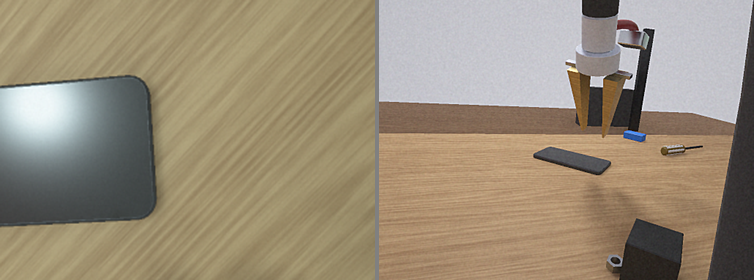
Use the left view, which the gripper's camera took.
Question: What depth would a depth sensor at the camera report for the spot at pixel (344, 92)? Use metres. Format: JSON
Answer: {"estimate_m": 0.236}

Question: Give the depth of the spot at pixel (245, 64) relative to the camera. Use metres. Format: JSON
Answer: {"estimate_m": 0.236}

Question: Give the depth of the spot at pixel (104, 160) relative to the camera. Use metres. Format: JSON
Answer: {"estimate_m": 0.226}

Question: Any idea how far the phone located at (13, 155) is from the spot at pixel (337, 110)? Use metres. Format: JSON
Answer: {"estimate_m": 0.173}

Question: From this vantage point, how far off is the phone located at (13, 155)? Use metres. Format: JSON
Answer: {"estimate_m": 0.225}

